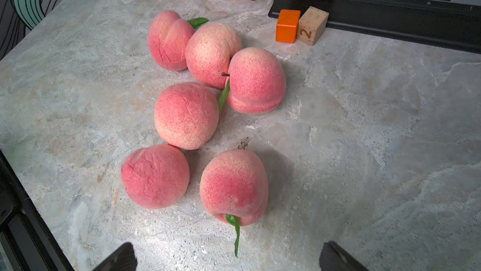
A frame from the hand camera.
How far does the hand have to reach forward to get level with the peach seen at (x=155, y=172)? Answer: 10 cm
Should the gripper go up or down in the onboard camera view so it's aimed squarely at the orange cube seen at (x=288, y=18)? Answer: Up
Identify whether the peach seen at (x=155, y=172) is left or right of the gripper in the image. Answer: Left
Does the end effector need a leftward or rightward shift to align with the orange cube seen at (x=288, y=18)? Answer: Right
Hey, is the wooden cube seen at (x=312, y=22) within 68 cm of your fingertips right now? Answer: Yes
